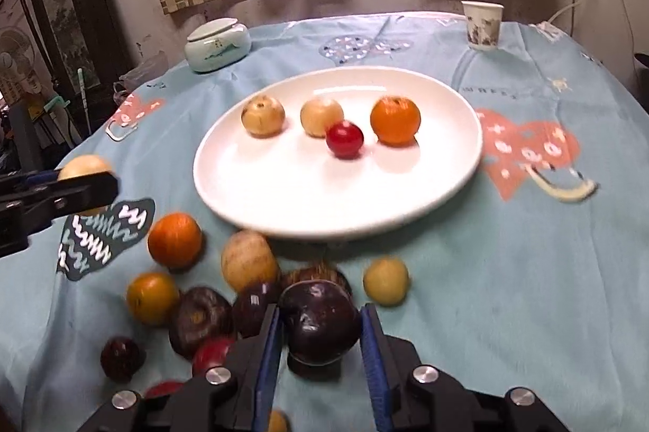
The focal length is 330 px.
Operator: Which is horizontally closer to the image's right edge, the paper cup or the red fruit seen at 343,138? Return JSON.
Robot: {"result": "the paper cup"}
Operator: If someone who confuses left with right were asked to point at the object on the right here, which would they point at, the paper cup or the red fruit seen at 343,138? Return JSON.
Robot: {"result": "the red fruit"}
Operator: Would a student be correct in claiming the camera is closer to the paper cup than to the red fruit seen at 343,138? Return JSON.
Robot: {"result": "no"}
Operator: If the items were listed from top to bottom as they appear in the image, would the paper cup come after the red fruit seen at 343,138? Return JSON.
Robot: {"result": "no"}
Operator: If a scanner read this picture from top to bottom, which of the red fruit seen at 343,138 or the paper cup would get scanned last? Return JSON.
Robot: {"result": "the red fruit"}
